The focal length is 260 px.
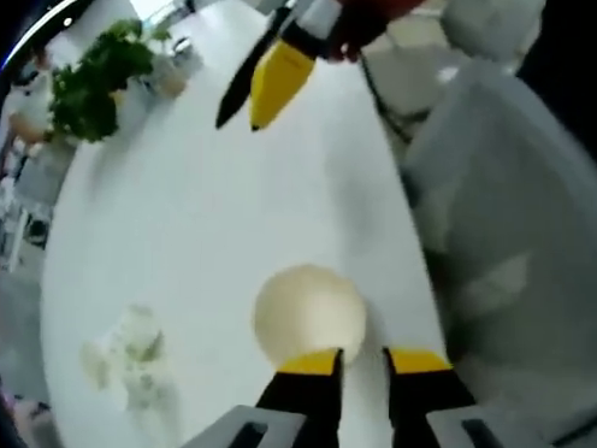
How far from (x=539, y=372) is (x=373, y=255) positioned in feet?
0.651

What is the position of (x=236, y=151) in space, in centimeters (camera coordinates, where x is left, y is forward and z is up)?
(9.6, 36.6, 10.7)

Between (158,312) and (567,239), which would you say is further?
(158,312)

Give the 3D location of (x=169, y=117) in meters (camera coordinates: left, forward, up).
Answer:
(0.309, 0.499, 0.239)

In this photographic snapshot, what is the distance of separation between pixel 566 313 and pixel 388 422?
0.184 m

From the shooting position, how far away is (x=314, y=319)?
0.153 m

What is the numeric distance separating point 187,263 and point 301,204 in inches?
6.73

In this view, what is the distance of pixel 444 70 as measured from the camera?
0.738m

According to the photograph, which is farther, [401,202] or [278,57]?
[401,202]

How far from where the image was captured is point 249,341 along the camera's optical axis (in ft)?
0.825

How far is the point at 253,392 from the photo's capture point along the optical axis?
22.8cm

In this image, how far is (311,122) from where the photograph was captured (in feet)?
1.130

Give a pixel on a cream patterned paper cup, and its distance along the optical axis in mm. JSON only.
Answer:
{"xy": [307, 312], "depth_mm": 156}

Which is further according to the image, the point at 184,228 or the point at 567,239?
the point at 184,228

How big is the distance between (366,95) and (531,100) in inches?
10.05

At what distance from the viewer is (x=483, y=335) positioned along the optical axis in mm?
179

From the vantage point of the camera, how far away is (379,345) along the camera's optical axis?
8.31 inches

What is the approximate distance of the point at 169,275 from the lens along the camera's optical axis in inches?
12.60
